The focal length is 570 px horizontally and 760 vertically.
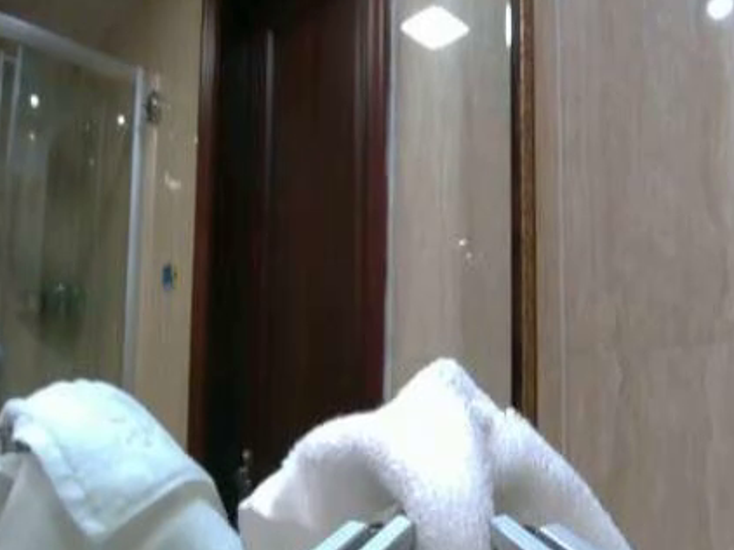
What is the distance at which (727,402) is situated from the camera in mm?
618

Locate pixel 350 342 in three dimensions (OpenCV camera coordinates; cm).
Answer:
(-3.5, 11.6, 129.9)

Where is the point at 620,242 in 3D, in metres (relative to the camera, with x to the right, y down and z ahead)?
(0.343, -0.033, 0.742)

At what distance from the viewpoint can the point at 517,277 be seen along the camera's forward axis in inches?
27.71

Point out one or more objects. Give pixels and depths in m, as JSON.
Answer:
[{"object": "towel", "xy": [442, 449], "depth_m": 0.190}]

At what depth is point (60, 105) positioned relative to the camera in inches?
77.35

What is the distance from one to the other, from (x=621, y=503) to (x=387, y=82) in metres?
0.722

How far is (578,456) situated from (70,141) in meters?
1.839

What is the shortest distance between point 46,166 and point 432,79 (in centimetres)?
146.0

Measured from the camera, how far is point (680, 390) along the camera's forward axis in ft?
2.162

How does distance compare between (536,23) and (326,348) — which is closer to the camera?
(536,23)

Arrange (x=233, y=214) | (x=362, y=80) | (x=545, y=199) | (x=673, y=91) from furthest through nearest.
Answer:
1. (x=233, y=214)
2. (x=362, y=80)
3. (x=545, y=199)
4. (x=673, y=91)

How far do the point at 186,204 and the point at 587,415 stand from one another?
4.413ft

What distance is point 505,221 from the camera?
901 millimetres

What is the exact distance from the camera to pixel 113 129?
6.765 feet

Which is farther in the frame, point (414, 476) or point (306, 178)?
point (306, 178)

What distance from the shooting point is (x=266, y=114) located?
168.7 cm

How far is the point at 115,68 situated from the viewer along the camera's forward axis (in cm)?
207.0
